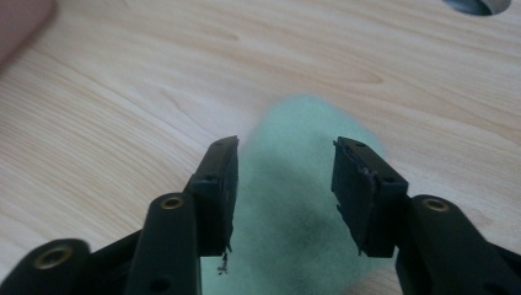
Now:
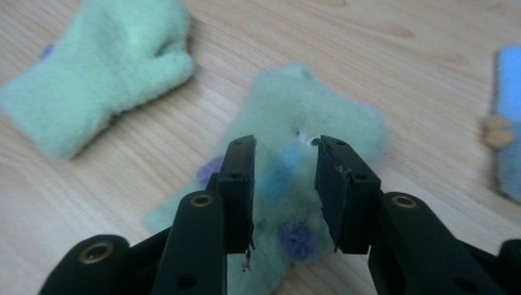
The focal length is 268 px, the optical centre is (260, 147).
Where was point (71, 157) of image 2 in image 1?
out of view
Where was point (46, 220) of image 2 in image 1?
out of view
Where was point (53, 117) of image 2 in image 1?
out of view
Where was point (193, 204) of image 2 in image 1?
on the gripper
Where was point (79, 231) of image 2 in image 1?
out of view
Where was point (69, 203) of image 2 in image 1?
out of view
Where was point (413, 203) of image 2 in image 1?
on the gripper
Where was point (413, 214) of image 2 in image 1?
on the gripper
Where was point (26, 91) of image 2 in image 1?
out of view
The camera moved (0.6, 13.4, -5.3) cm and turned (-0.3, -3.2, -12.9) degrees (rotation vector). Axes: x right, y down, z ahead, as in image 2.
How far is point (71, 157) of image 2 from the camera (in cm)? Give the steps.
Match in image 1: out of view, so can't triangulate
Depth ≈ 14.2 cm
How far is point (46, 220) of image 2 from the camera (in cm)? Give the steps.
Match in image 1: out of view, so can't triangulate
Depth ≈ 12.9 cm
